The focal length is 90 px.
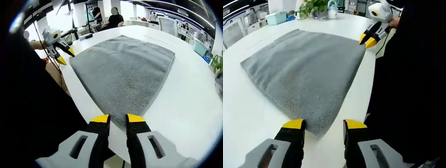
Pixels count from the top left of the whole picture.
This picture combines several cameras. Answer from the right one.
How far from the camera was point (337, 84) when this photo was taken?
0.180m

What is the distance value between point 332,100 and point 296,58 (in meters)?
0.153

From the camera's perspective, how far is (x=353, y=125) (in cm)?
9.8

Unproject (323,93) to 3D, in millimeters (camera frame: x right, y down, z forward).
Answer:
(-20, 17, 163)

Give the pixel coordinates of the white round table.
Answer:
(233, 99)

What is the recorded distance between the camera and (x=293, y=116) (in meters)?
0.127

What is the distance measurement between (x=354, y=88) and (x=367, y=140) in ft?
0.390

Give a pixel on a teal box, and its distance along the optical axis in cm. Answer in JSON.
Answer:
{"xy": [276, 18], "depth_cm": 56.2}

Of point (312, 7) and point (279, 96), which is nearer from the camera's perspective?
point (279, 96)

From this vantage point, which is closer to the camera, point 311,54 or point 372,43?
point 311,54

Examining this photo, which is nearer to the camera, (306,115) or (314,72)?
(306,115)

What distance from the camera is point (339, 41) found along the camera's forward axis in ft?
1.041

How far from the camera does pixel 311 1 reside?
56.5 cm

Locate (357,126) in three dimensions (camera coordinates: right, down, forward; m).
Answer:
(0.027, 0.050, 0.095)

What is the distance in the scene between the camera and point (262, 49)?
0.261m

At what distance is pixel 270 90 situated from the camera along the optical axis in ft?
0.484

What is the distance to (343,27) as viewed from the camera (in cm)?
49.2

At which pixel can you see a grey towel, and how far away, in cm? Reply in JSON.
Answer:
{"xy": [304, 67], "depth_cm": 20.0}

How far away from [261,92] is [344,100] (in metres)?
0.167

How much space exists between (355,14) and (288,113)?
7004 mm

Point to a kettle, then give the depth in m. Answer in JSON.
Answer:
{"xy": [332, 9], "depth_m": 0.642}
